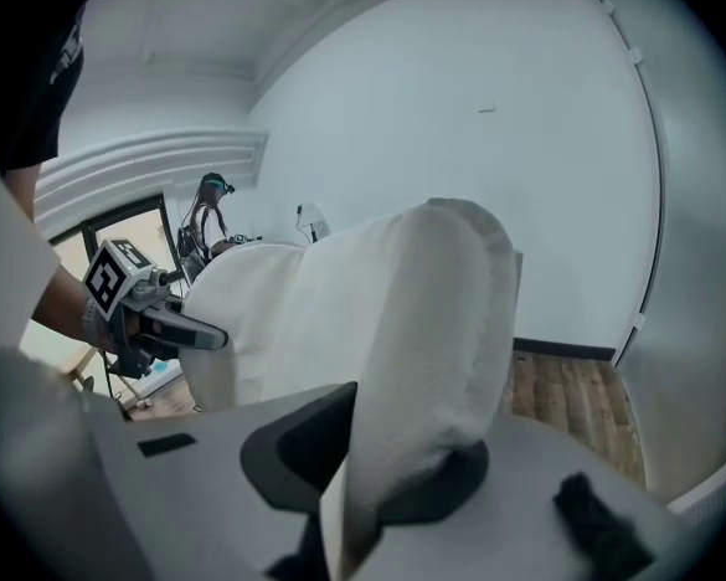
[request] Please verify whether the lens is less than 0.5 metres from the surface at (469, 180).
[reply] no
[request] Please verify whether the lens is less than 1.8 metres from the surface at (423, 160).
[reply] yes
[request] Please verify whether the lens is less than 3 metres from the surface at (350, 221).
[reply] yes
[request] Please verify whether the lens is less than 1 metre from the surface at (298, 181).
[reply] no
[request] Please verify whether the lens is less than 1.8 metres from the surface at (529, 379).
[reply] yes
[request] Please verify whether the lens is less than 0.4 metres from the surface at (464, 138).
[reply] no
